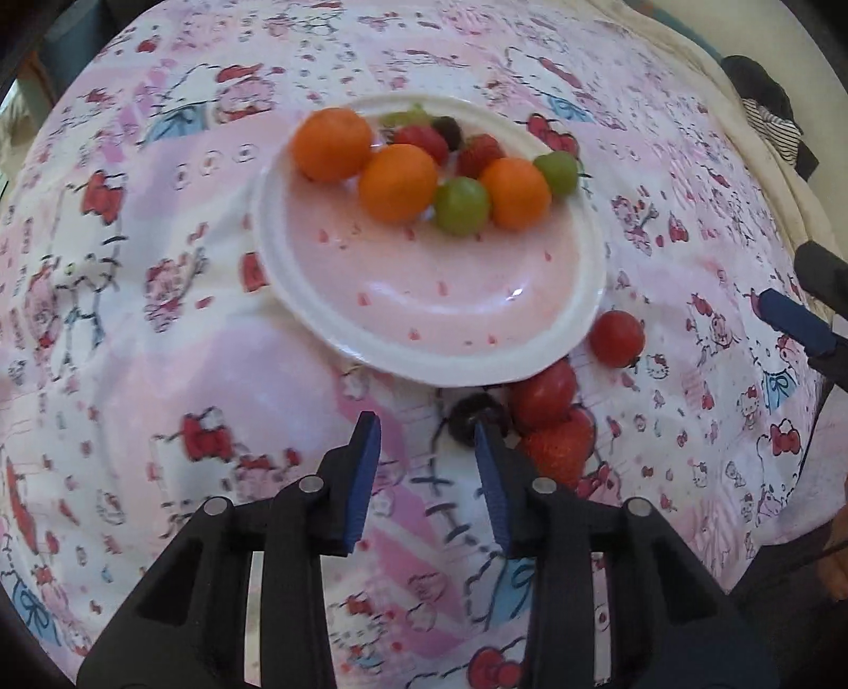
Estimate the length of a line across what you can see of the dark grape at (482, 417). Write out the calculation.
Actual span ≈ 2.7 cm
Endpoints: (448, 429), (505, 409)
Span in the image = sqrt((505 - 448)^2 + (429 - 409)^2) = 60 px
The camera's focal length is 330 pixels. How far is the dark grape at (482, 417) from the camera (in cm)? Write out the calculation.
Distance = focal length * actual span / span in the image = 330 * 2.7 / 60 = 14.9 cm
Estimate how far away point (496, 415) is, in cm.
13.9
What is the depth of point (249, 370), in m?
0.120
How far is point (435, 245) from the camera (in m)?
0.176
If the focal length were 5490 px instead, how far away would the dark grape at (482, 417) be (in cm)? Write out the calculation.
Distance = focal length * actual span / span in the image = 5490 * 2.7 / 60 = 247.1 cm
